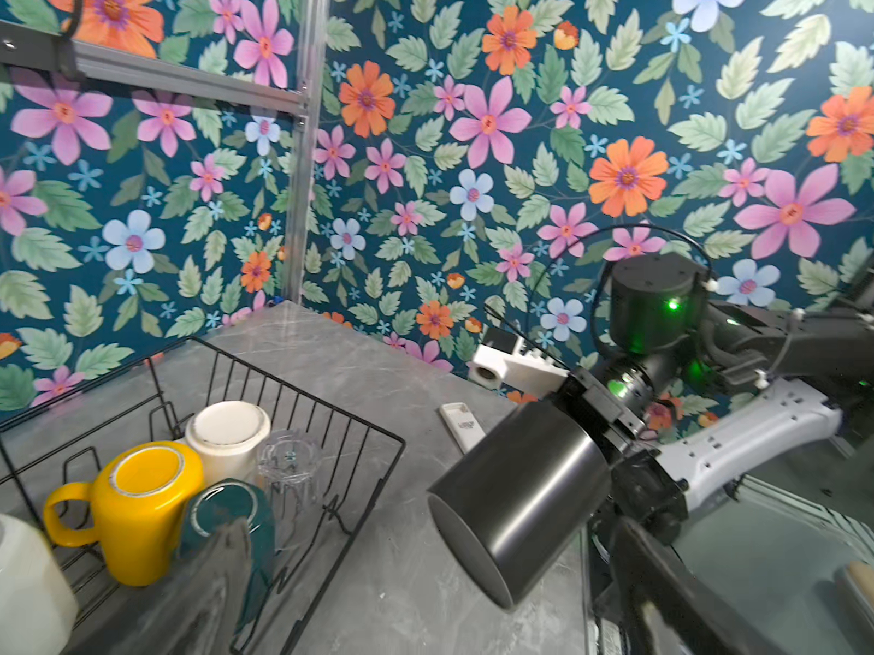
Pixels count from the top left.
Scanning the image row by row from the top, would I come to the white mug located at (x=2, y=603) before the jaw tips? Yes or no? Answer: No
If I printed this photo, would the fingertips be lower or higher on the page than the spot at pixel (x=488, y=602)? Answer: Higher
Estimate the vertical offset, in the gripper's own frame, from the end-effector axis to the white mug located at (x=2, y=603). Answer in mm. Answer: Down: 165 mm
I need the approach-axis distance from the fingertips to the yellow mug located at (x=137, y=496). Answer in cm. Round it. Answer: 15 cm
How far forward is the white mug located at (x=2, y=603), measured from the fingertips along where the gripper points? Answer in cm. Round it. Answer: 8 cm
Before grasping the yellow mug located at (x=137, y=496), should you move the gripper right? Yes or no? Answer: No
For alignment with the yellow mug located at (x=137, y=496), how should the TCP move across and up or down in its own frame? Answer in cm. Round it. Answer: Left: 24 cm, then down: 16 cm
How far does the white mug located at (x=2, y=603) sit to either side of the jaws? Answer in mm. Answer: Left: 275 mm
